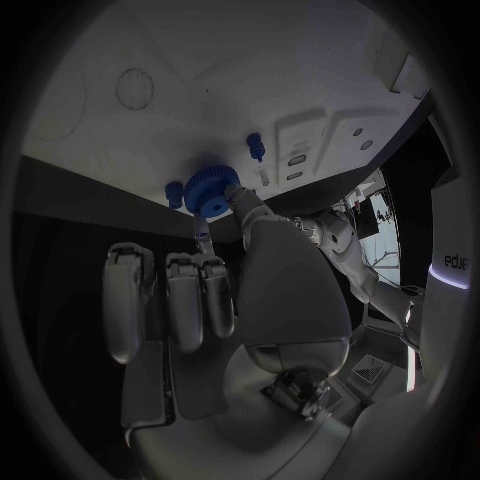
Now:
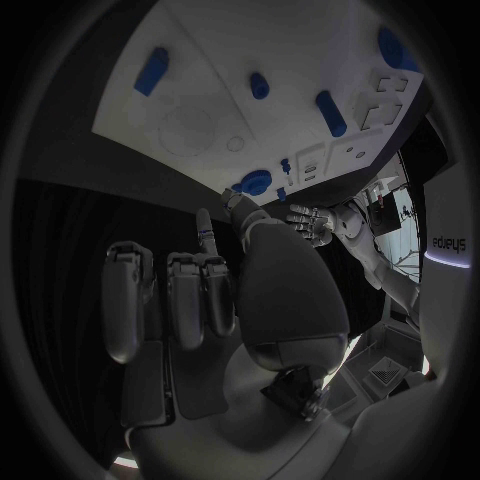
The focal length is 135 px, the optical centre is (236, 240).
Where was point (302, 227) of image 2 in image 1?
hidden
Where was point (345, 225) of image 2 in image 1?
[335, 239]
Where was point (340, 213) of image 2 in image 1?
[328, 224]
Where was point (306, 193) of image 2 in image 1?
[285, 198]
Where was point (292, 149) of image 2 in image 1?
[271, 113]
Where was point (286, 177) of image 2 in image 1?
[258, 171]
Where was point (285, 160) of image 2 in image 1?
[255, 136]
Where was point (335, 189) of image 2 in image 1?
[320, 194]
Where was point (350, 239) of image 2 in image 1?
[338, 254]
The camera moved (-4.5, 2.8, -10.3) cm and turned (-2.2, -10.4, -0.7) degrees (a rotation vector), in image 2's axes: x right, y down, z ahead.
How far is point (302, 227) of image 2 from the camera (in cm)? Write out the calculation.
Same point in image 1: hidden, so can't triangulate
Depth by eye ≈ 39.8 cm
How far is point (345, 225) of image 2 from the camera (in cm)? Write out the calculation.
Same point in image 1: (335, 239)
Lens distortion: too large to triangulate
Depth by eye ≈ 34.3 cm
